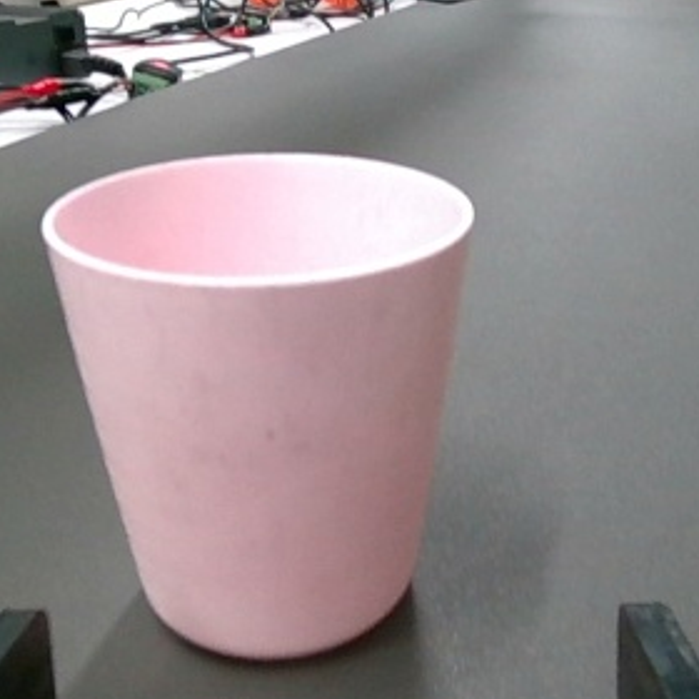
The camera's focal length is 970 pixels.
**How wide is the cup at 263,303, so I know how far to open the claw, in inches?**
2.4

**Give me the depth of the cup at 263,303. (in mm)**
142

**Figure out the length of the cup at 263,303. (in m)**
0.102

